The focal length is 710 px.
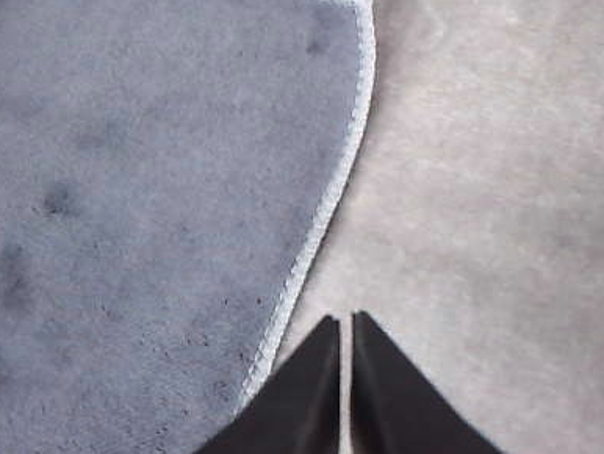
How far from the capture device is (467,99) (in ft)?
0.736

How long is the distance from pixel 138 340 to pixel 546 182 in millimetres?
152

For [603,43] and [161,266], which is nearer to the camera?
[603,43]

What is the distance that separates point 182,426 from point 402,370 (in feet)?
0.522

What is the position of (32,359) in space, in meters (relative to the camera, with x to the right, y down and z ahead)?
(-0.102, 0.050, 0.282)

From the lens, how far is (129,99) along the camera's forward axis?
294 millimetres

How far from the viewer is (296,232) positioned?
242 millimetres

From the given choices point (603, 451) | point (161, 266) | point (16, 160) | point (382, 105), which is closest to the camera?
point (603, 451)

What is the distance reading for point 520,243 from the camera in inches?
8.14

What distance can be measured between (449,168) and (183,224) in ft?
0.335

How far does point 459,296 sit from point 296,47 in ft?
0.367

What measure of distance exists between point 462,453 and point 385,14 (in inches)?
7.65

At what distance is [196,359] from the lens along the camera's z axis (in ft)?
0.817

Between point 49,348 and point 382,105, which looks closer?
point 382,105

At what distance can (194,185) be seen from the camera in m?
0.267

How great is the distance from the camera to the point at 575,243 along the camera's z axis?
19.9 centimetres

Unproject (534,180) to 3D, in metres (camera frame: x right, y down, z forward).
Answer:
(0.070, -0.014, 0.209)

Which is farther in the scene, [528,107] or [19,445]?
[19,445]

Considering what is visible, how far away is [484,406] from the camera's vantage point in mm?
202

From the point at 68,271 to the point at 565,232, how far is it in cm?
18.7

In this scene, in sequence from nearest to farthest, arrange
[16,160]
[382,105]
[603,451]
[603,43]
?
[603,451]
[603,43]
[382,105]
[16,160]

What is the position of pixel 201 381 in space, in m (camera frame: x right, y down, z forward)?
(-0.034, 0.051, 0.246)

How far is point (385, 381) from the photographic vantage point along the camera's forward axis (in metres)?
0.099
